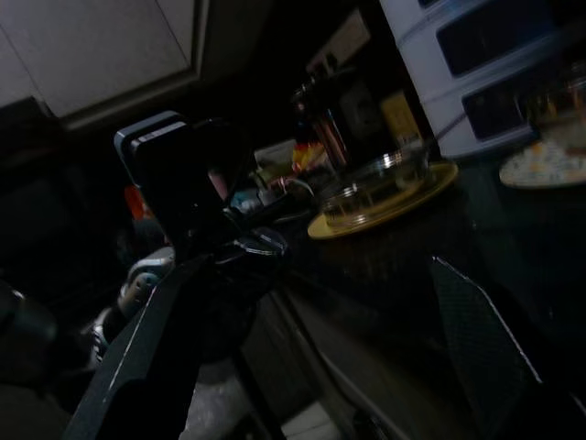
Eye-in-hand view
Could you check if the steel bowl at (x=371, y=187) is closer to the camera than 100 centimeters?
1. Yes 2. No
1.
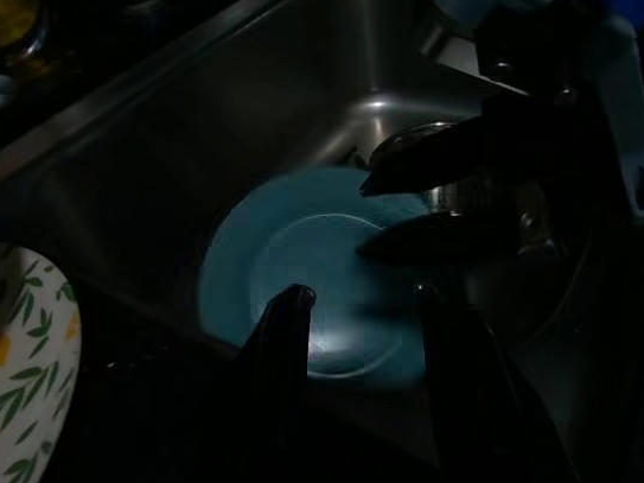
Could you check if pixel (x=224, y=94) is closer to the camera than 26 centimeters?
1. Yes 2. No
2.
